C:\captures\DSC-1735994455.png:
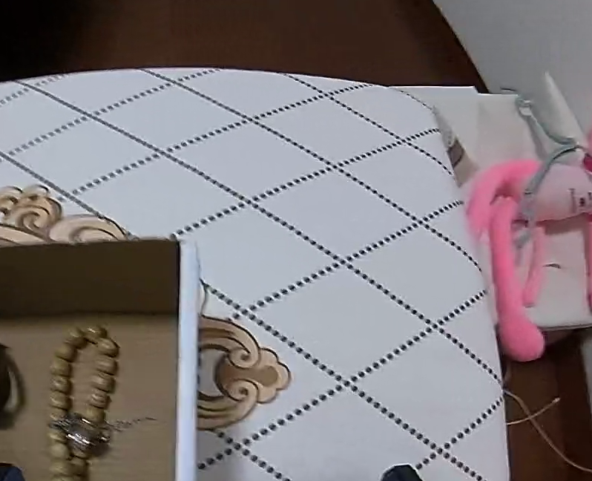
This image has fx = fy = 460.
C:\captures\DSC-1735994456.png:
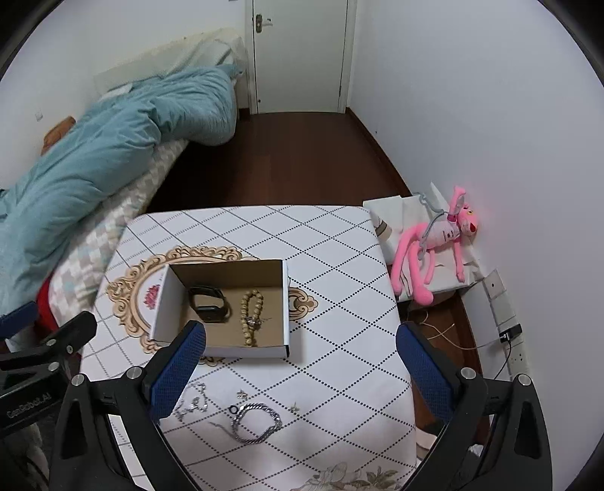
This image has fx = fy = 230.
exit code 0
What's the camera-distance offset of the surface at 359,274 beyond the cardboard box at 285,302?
110mm more distance.

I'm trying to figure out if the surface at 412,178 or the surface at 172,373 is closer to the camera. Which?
Going with the surface at 172,373.

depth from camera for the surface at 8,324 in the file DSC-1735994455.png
It's about 198mm away.

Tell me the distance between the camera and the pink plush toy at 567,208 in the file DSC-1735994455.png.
607mm, roughly.

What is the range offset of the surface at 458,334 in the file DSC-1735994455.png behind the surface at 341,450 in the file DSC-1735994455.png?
That's about 43mm.

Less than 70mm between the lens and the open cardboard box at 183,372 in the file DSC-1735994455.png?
no

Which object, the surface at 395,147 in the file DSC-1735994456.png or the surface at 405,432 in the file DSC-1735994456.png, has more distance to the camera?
I'd go with the surface at 395,147 in the file DSC-1735994456.png.

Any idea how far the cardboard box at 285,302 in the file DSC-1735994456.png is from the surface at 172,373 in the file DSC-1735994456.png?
About 206mm.

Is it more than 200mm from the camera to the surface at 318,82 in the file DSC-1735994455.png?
yes

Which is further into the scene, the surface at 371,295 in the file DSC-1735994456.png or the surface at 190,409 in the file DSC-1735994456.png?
I'd go with the surface at 371,295 in the file DSC-1735994456.png.

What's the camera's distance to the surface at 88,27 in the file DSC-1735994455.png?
Somewhere near 995mm.

